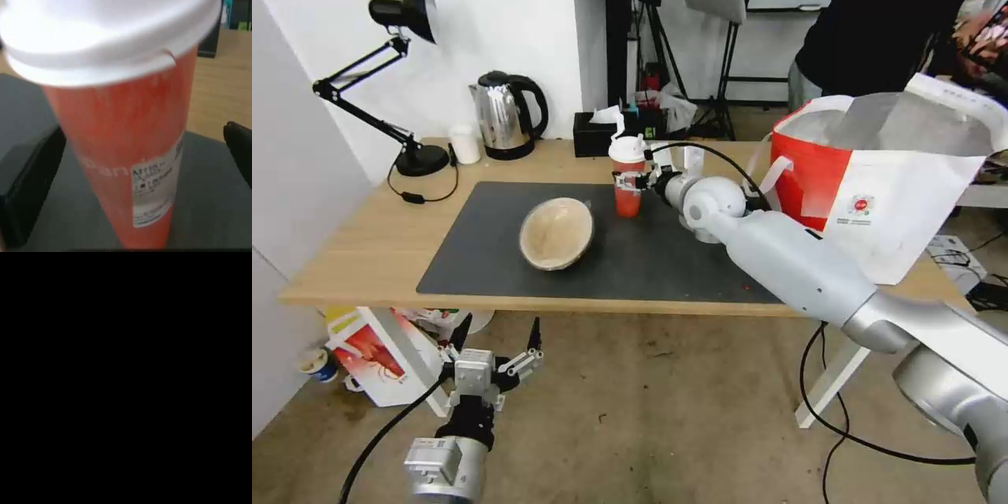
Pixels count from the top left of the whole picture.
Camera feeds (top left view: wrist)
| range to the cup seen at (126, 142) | 3.0 inches. |
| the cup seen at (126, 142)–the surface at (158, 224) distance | 3.0 inches. |
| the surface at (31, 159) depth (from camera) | 3.4 inches. |
